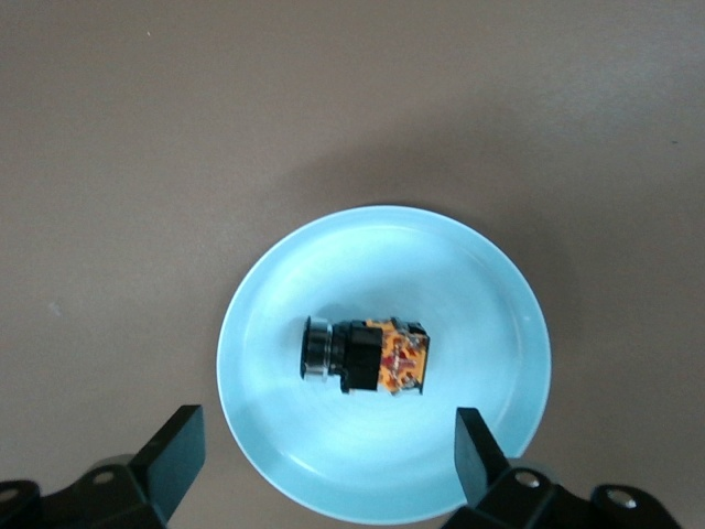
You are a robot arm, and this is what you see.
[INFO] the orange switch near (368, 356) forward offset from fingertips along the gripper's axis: 5.9 cm
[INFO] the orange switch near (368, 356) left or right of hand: Right
